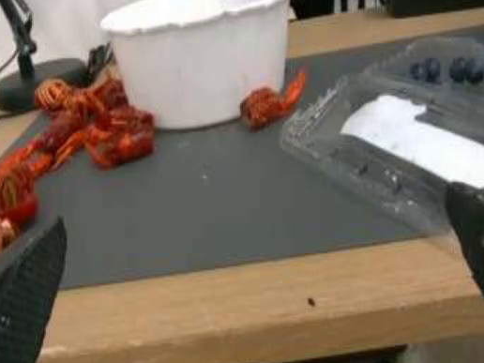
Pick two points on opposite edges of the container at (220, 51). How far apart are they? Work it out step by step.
Physical span ≈ 18.0 cm
Opposite edges: (120, 72), (286, 38)
Span in pixels = √((286 - 120)² + (72 - 38)²) = 169 px
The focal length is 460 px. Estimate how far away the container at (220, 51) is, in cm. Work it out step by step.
Distance = focal length · physical span / span in pixels = 460 · 18.0 / 169 = 49.0 cm
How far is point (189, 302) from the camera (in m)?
0.28
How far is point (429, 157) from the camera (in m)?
0.31
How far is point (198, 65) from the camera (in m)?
0.45
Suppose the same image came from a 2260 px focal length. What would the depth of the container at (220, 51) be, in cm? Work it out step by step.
Distance = focal length · physical span / span in pixels = 2260 · 18.0 / 169 = 240.7 cm
